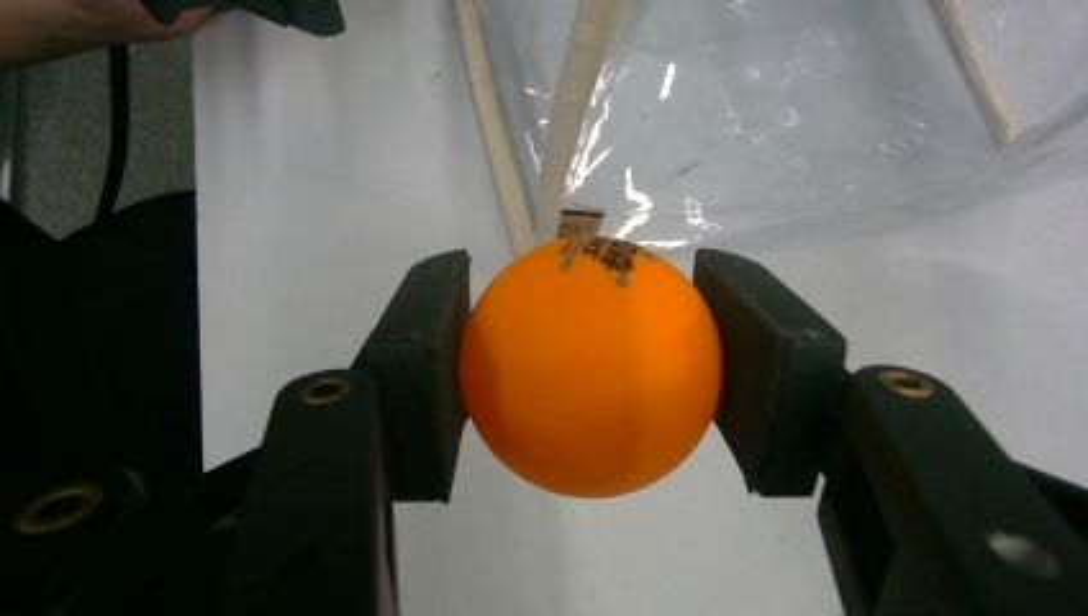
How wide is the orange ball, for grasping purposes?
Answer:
4.1 centimetres.
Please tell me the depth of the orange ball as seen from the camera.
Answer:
8.2 centimetres.
